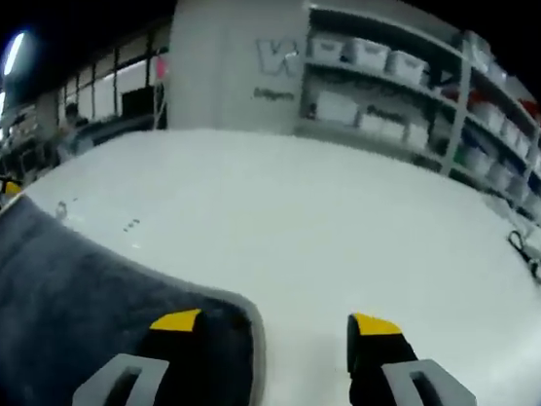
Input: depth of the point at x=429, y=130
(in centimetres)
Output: approx. 177.8 cm
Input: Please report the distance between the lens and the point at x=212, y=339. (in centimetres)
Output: approx. 10.7 cm
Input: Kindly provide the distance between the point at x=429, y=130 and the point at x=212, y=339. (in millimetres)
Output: approx. 2699 mm
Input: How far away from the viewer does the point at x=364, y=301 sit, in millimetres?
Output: approx. 142 mm
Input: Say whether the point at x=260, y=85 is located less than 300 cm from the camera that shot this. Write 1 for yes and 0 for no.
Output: 1
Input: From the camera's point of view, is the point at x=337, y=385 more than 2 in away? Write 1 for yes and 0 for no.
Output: 1
